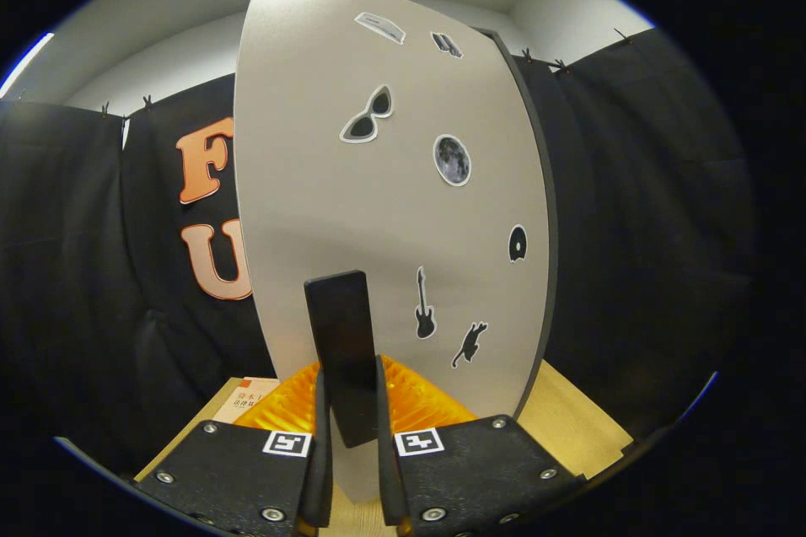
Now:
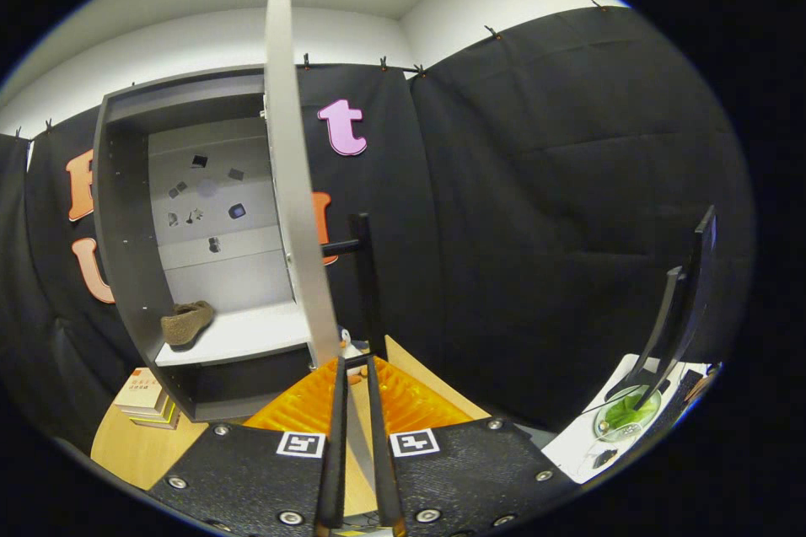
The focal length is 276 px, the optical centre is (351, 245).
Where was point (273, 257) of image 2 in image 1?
hidden
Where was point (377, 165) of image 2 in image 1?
hidden
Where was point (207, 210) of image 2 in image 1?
hidden
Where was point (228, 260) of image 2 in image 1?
hidden
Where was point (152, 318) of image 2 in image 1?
hidden
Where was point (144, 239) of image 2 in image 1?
hidden
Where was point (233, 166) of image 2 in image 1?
hidden
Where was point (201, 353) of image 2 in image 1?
hidden
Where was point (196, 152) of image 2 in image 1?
hidden
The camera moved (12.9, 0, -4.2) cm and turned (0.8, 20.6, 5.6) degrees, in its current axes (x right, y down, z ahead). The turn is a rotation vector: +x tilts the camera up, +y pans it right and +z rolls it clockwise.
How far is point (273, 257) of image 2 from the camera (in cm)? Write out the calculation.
In image 1: hidden, so can't triangulate
Depth ~ 76.1 cm
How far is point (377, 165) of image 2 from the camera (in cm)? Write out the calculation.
In image 1: hidden, so can't triangulate
Depth ~ 104.9 cm
